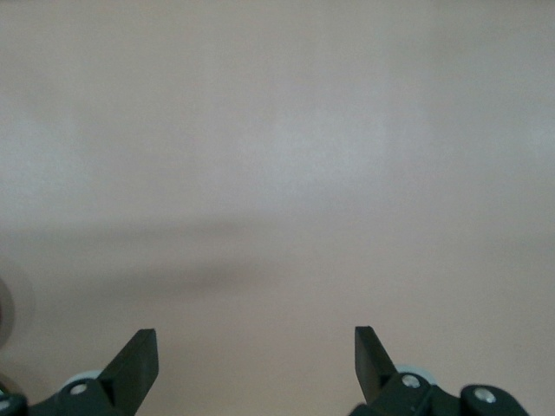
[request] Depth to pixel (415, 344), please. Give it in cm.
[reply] approx. 63.3 cm
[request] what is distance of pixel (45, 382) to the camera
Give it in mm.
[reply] approx. 605 mm
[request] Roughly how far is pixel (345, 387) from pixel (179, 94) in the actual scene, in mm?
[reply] approx. 616 mm
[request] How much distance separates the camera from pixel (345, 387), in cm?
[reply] approx. 63.3 cm
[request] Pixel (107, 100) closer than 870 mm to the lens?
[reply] yes
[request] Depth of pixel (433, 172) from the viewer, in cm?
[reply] approx. 60.7 cm
